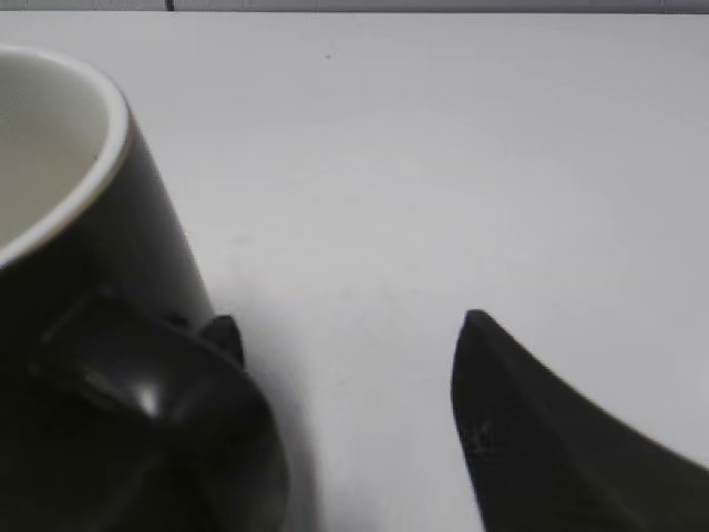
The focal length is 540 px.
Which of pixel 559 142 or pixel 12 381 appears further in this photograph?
pixel 559 142

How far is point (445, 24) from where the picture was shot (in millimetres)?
320

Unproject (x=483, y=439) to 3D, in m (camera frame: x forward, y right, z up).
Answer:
(0.101, 0.023, -0.036)

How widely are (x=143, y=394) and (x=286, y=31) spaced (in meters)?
0.280

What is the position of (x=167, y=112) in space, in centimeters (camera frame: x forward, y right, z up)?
(24.9, -8.6, 6.1)

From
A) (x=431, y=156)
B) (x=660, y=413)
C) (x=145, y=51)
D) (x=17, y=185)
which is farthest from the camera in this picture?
(x=145, y=51)

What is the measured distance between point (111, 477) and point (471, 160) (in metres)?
0.191

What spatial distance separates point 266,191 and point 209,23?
0.156m

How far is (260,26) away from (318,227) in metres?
0.172

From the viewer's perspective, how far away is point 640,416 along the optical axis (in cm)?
14.8

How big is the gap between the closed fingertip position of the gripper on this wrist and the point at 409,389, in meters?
0.038

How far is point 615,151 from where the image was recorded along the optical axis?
0.235 meters

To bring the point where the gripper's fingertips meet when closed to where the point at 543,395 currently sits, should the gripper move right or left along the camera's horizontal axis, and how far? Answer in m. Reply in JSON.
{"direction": "right", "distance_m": 0.030}

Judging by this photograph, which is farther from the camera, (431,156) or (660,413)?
(431,156)

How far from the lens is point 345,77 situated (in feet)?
0.903

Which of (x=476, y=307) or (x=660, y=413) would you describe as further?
(x=476, y=307)

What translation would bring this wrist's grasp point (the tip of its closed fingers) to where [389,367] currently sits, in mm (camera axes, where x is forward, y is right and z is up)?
(36, 11, -10)

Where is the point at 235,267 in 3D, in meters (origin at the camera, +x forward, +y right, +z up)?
(0.182, -0.041, -0.007)

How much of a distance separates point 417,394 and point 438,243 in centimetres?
6.1

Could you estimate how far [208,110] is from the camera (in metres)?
0.251

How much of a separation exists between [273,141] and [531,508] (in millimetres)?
186

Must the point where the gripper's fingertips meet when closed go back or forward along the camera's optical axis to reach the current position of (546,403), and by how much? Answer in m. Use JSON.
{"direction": "back", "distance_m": 0.038}

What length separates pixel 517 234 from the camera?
0.197m

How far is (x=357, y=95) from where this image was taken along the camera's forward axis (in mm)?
262

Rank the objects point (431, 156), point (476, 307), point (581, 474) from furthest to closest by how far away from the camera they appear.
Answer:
1. point (431, 156)
2. point (476, 307)
3. point (581, 474)

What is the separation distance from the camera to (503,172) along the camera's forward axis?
223mm

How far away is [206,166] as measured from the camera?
22.1 centimetres
